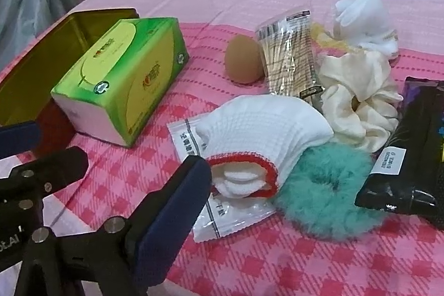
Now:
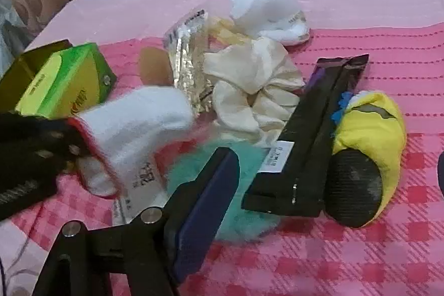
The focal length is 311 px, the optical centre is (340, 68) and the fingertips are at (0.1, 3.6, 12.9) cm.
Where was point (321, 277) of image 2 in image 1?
[415, 274]
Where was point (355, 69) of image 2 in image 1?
out of view
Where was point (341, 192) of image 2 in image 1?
[440, 198]
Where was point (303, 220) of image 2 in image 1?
[399, 222]
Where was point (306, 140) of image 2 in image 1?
[416, 149]
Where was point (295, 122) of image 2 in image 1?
[402, 132]
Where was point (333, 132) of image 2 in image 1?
[441, 144]
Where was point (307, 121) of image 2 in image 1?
[414, 132]
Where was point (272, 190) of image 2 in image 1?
[390, 190]
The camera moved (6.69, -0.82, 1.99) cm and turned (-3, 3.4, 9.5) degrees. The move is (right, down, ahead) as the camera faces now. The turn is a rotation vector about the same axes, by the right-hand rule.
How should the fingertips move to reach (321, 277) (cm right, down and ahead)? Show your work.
Same point in image 1: (415, 274)
Lens distortion: too large to triangulate
Estimated depth ≈ 14.7 cm
Right of the camera ≈ -1.1 cm
Down from the camera ≈ 11.8 cm
Offset = (right, down, depth) - fingertips = (-1.1, 11.8, 14.7) - (0.1, 3.6, 12.9) = (-1.2, 8.2, 1.8) cm
Would closing now pinch that exact spot? no
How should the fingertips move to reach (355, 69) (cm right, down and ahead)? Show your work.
Same point in image 1: out of view, so can't triangulate
Estimated depth ≈ 24.9 cm
Right of the camera = (x - centre x) * depth / focal length = (355 - 340) * 24.9 / 311 = 1.2 cm
Down from the camera = (y - centre y) * depth / focal length = (69 - 68) * 24.9 / 311 = 0.1 cm
Offset = (right, down, depth) - fingertips = (1.2, 0.1, 24.9) - (0.1, 3.6, 12.9) = (1.1, -3.5, 12.0) cm
Would closing now pinch that exact spot? no
